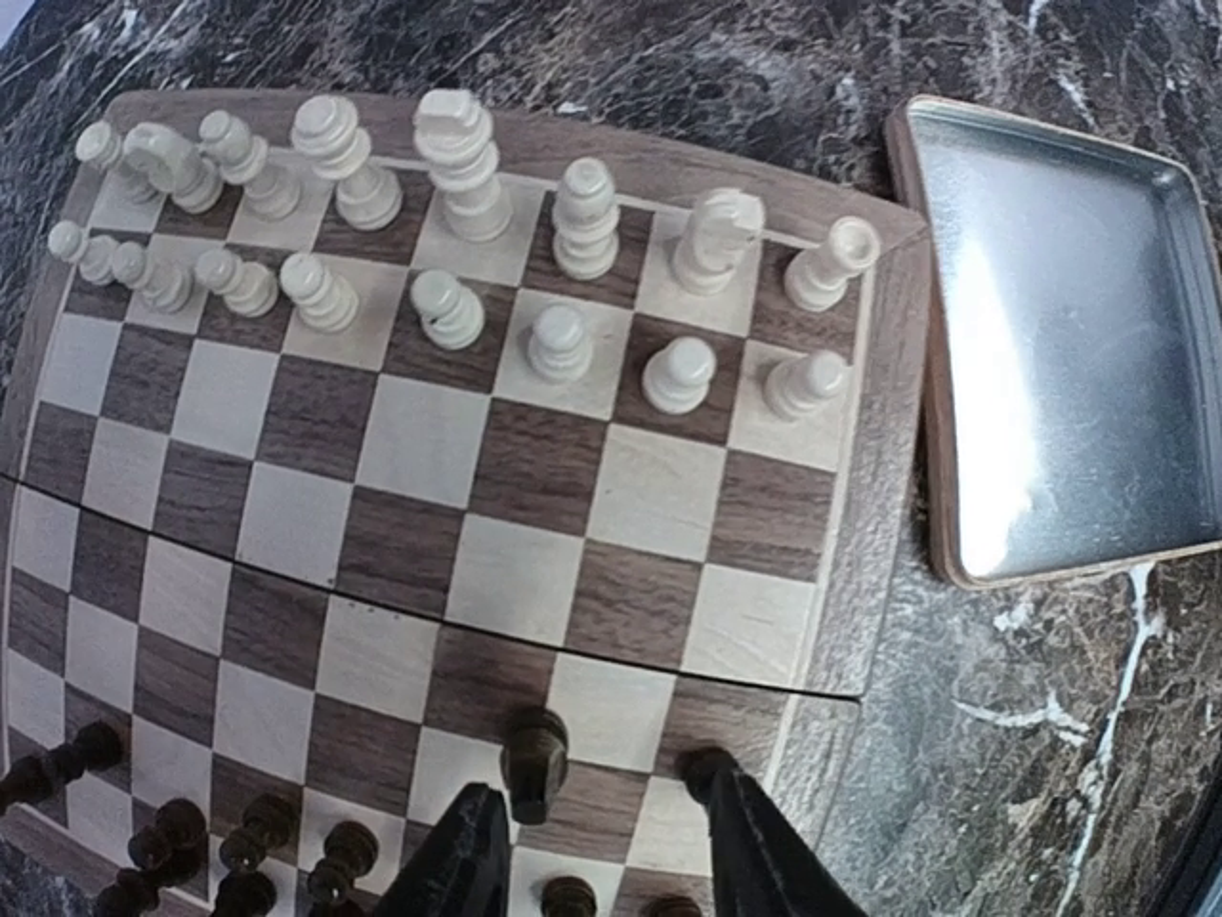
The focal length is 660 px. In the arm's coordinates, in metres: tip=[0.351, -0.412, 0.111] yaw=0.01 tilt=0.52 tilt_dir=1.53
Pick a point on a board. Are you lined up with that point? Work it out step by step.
Board: pixel (478, 459)
Where the gripper would land: (601, 699)
Gap right in the image ≈ -0.030 m
Gap up in the image ≈ 0.062 m
Image right, in the arm's axes = (cos(yaw), sin(yaw)) = (cos(0.01), sin(0.01)) = (1.000, 0.010)
Image up, in the arm's axes = (-sin(yaw), cos(yaw)) = (-0.010, 1.000)
Move = gap right × image right + gap up × image up = -0.030 × (1.000, 0.010) + 0.062 × (-0.010, 1.000) = (-0.031, 0.062) m
Target = tip + move = (0.351, -0.412) + (-0.031, 0.062) = (0.320, -0.350) m
Length of the move = √((-0.031)² + 0.062²) = 0.069 m
Lined up (within 0.02 m)? 0.069 ≥ 0.02, so no
